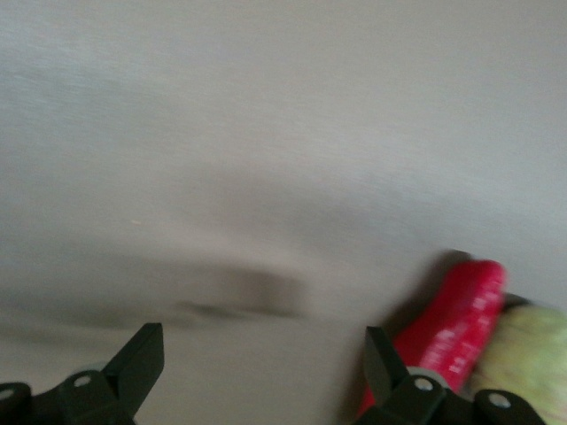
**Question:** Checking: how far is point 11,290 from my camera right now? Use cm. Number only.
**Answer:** 15.5

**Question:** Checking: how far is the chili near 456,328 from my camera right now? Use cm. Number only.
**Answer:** 17.8

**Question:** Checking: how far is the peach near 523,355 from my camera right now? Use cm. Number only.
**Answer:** 17.8

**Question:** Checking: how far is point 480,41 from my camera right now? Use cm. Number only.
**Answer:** 17.3

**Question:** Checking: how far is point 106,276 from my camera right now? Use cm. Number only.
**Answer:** 16.1

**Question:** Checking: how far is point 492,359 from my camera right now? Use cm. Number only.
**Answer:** 19.1

